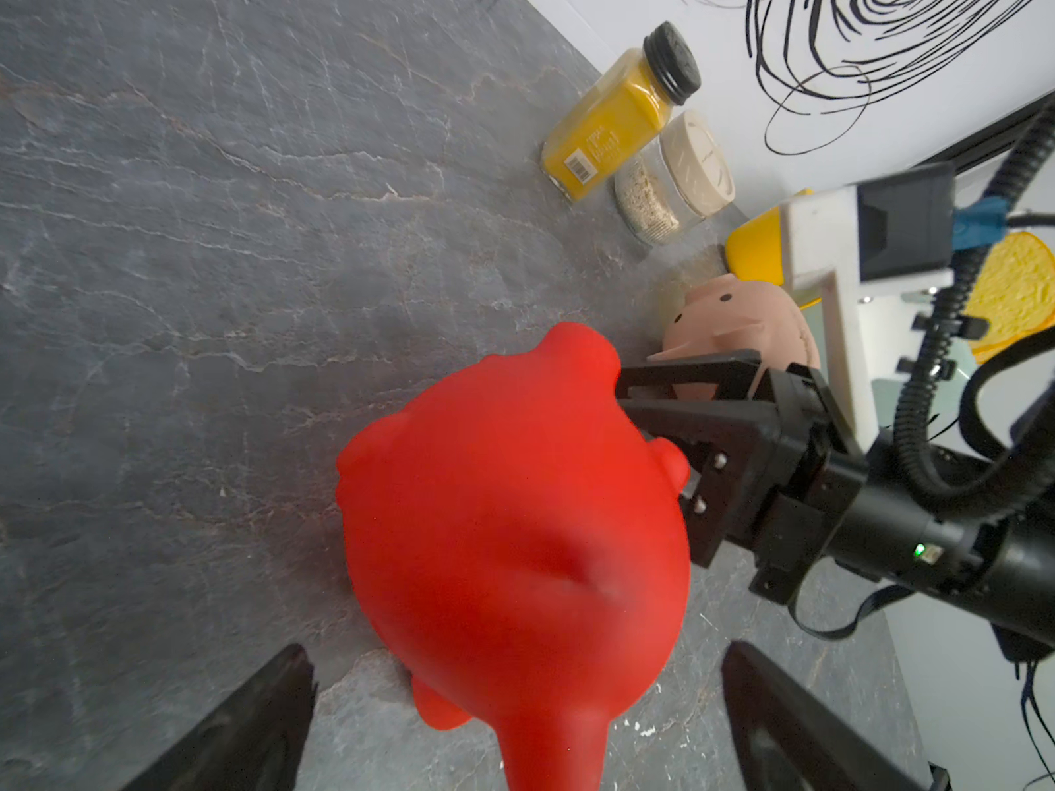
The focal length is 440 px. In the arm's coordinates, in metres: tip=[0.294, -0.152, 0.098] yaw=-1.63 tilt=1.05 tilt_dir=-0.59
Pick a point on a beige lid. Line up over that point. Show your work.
Beige lid: pixel (680, 175)
Spot straight below the gripper: (463, 642)
Error right in the image ≈ 0.203 m
Error up in the image ≈ 0.296 m
Image right, in the arm's axes = (cos(yaw), sin(yaw)) = (cos(-1.63), sin(-1.63)) = (-0.059, -0.998)
Image up, in the arm's axes = (-sin(yaw), cos(yaw)) = (0.998, -0.059)
Move = error right · image right + error up · image up = 0.203 · (-0.059, -0.998) + 0.296 · (0.998, -0.059) = (0.283, -0.220) m
Target = tip + move = (0.294, -0.152) + (0.283, -0.220) = (0.577, -0.372) m
Length of the move = √(0.283² + (-0.220)²) = 0.358 m
Lined up to begin with (within 0.02 m)? 0.358 ≥ 0.02, so no
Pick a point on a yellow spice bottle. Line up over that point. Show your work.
Yellow spice bottle: pixel (612, 117)
Spot straight below the gripper: (463, 642)
Error right in the image ≈ 0.113 m
Error up in the image ≈ 0.278 m
Image right, in the arm's axes = (cos(yaw), sin(yaw)) = (cos(-1.63), sin(-1.63)) = (-0.059, -0.998)
Image up, in the arm's axes = (-sin(yaw), cos(yaw)) = (0.998, -0.059)
Move = error right · image right + error up · image up = 0.113 · (-0.059, -0.998) + 0.278 · (0.998, -0.059) = (0.271, -0.129) m
Target = tip + move = (0.294, -0.152) + (0.271, -0.129) = (0.565, -0.281) m
Length of the move = √(0.271² + (-0.129)²) = 0.300 m
Lined up to begin with (within 0.02 m)? 0.300 ≥ 0.02, so no
